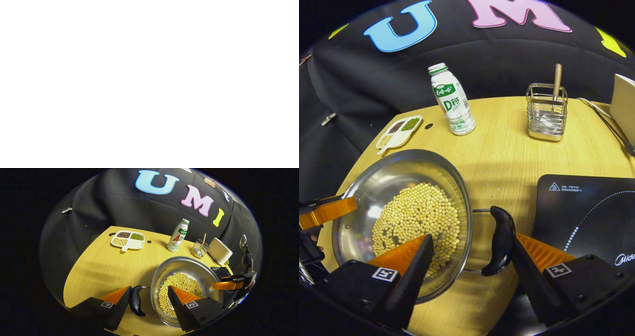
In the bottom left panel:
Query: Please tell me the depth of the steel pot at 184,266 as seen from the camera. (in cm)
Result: Roughly 25.8 cm.
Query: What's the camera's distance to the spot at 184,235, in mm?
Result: Roughly 332 mm.
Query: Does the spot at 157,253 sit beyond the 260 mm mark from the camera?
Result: Yes.
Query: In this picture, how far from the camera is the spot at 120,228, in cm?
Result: Roughly 47.6 cm.
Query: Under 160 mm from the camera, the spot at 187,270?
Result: No.
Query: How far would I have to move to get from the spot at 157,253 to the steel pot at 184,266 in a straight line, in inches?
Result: Roughly 5.7 in.
